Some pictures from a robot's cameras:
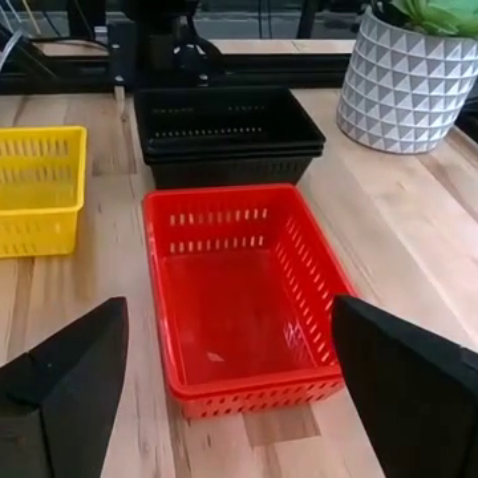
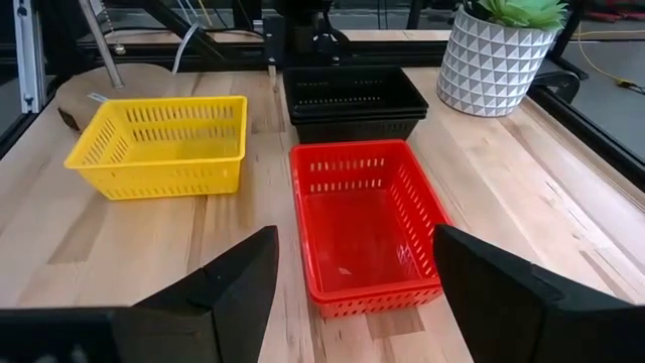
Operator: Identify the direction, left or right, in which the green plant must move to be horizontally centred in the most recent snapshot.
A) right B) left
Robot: B
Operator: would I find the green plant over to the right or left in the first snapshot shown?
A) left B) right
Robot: B
